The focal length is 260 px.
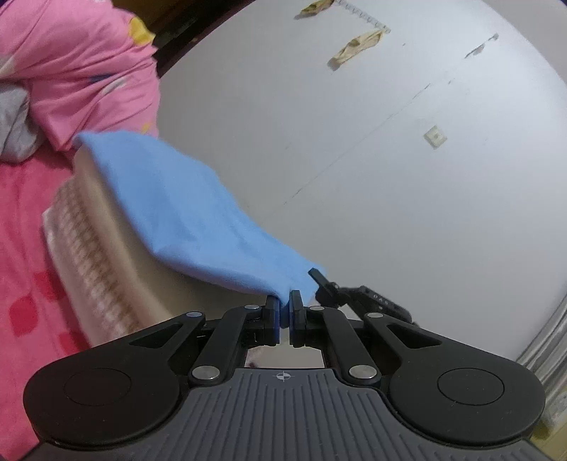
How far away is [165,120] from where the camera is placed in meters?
1.382

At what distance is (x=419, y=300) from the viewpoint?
103.0cm

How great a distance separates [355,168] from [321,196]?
196 mm

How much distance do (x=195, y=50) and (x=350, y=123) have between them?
1.142 metres

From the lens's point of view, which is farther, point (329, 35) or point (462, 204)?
point (329, 35)

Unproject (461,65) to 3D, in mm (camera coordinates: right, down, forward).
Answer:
(916, -872, 949)

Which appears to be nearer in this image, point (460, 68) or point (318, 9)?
point (460, 68)

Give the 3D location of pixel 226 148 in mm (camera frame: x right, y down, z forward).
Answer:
(-298, -425, 1264)

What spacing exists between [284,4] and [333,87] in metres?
0.765

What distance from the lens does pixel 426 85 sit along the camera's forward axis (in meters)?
1.009

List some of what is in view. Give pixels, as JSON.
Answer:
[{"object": "pink floral bedsheet", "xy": [21, 220]}, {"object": "light blue garment", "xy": [184, 220]}, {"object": "grey cloth", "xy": [14, 131]}, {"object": "crumpled pink quilt", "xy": [78, 67]}]

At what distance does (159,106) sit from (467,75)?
1.798m

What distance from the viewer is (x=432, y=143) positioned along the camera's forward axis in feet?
3.327

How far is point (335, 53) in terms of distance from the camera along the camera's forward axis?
44.14 inches

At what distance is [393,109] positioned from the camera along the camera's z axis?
105.6cm

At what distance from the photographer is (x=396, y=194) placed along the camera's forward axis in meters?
1.060

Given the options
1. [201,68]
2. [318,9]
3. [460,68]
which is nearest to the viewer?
[460,68]

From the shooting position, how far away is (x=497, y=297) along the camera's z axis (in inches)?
36.61
